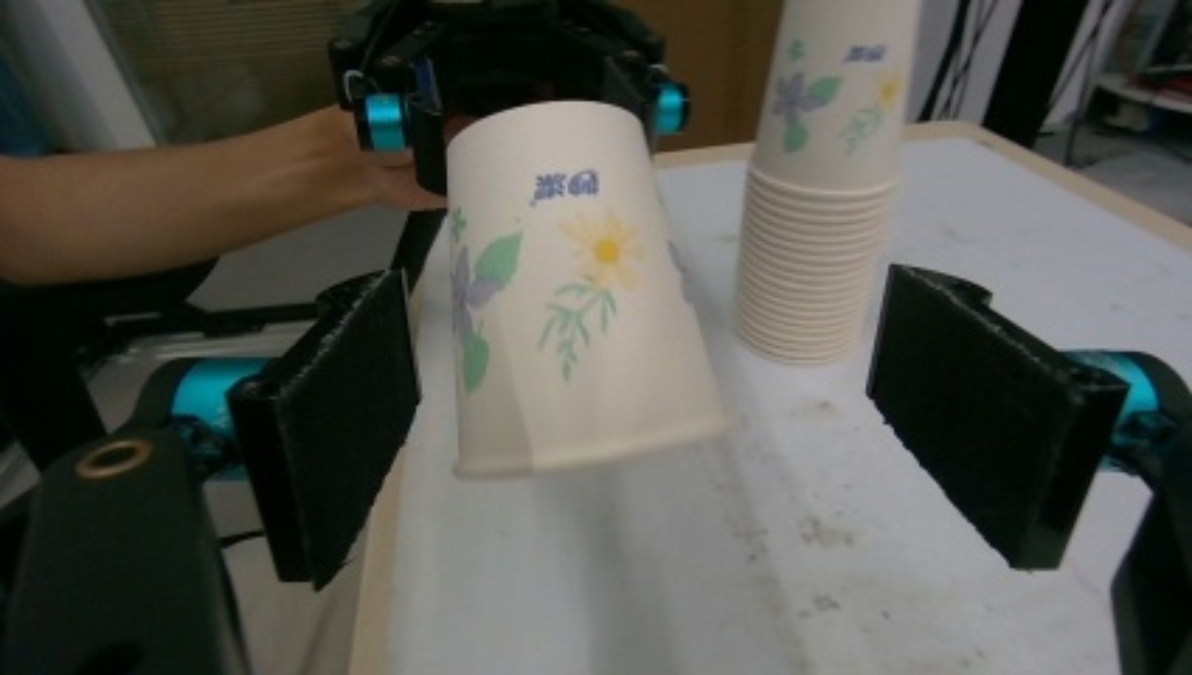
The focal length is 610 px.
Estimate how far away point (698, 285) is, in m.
0.402
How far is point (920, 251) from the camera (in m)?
0.419
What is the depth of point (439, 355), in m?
0.361
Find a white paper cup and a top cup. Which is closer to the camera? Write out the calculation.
White paper cup: at (586, 386), depth ≈ 12.5 cm
Top cup: at (833, 105), depth ≈ 25.5 cm
Comparison: 12.5 < 25.5
Closer: white paper cup
